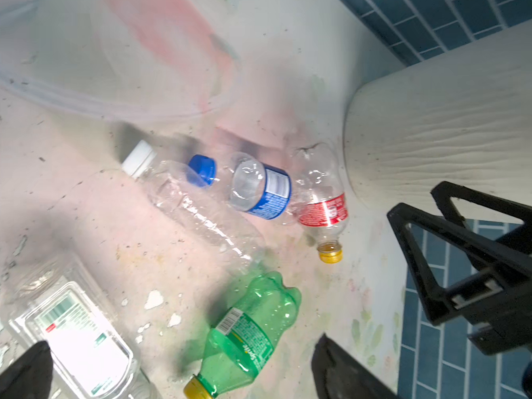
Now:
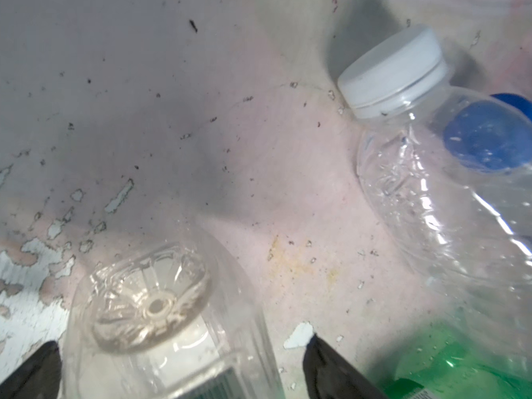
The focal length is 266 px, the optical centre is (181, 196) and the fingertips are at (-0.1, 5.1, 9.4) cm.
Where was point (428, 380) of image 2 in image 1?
[249, 307]
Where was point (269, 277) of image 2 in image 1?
[121, 269]
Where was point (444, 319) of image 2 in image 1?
[243, 268]
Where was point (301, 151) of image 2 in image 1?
[117, 199]
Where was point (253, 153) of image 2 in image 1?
[90, 206]
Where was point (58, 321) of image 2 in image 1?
out of view
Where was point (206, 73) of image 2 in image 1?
[54, 177]
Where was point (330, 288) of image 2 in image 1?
[162, 266]
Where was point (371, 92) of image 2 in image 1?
[130, 168]
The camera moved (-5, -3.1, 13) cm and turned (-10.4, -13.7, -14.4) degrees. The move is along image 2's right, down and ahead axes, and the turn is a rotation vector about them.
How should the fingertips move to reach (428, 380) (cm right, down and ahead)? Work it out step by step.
In image 1: (249, 307)
Lens distortion: small
Corrected for the turn = (249, 307) rotated by (10.4, 13.7, 14.4) degrees = (289, 282)
Shift in x = 289 - 428 = -139 px
Pixels from centre = 289 - 181 = 108 px
Depth = (focal length · move right - pixels from centre · move ahead) / shift = (266 · (-5) - 108 · 13) / (-139) = (-1330 - 1404) / (-139) = -2734 / (-139) = 19.7 cm
Right of the camera ≈ 18.5 cm
Down from the camera ≈ 12.8 cm
Offset = (right, down, depth) - fingertips = (18.5, 12.8, 19.7) - (-0.1, 5.1, 9.4) = (18.6, 7.7, 10.3) cm
Would closing now pinch that exact spot? no
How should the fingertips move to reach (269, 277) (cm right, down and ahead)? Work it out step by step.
In image 1: (121, 269)
Lens distortion: small
Corrected for the turn = (121, 269) rotated by (10.4, 13.7, 14.4) degrees = (176, 210)
Shift in x = 176 - 269 = -93 px
Pixels from centre = 176 - 181 = -5 px
Depth = (focal length · move right - pixels from centre · move ahead) / shift = (266 · (-5) - (-5) · 13) / (-93) = (-1330 - (-65)) / (-93) = -1265 / (-93) = 13.6 cm
Right of the camera ≈ 4.5 cm
Down from the camera ≈ 3.9 cm
Offset = (right, down, depth) - fingertips = (4.5, 3.9, 13.6) - (-0.1, 5.1, 9.4) = (4.6, -1.2, 4.2) cm
Would closing now pinch that exact spot? no
